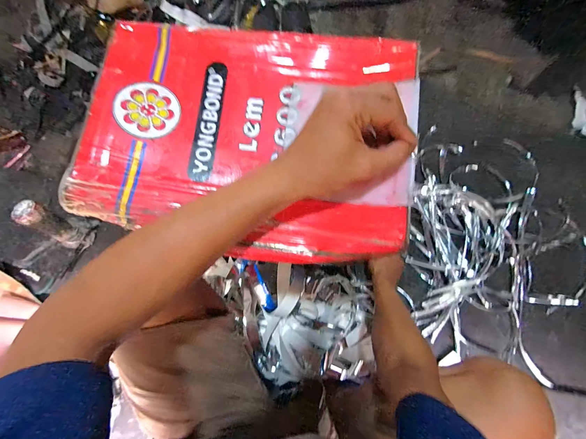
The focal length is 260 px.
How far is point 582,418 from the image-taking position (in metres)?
0.55

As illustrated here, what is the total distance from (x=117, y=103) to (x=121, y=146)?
0.163 feet

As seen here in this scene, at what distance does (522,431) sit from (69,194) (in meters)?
0.58

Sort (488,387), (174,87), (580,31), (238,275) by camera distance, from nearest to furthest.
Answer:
(174,87)
(488,387)
(238,275)
(580,31)

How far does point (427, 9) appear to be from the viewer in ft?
3.07

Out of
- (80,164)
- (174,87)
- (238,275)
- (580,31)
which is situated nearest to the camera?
(80,164)

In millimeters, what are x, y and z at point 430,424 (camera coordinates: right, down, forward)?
(140, 208, 267)

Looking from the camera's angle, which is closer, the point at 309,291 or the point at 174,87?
the point at 174,87

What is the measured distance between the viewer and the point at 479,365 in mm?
378

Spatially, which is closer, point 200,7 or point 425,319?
point 425,319

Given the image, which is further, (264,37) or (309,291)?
(309,291)

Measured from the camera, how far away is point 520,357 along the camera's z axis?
1.975ft

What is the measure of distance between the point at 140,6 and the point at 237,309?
3.518ft

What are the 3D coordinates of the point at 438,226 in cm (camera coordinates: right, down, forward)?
(38.3, 2.0, 69.2)

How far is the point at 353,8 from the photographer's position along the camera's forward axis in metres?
0.93

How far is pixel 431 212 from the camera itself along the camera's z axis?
2.258 ft

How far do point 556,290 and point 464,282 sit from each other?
20.5 cm

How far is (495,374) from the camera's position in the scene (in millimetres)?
356

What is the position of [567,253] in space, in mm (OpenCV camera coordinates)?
(666, 83, 638)

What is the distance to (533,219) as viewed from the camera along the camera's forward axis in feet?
2.17

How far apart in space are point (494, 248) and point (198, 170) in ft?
2.32

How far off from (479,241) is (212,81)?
697mm

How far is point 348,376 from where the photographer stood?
0.59m
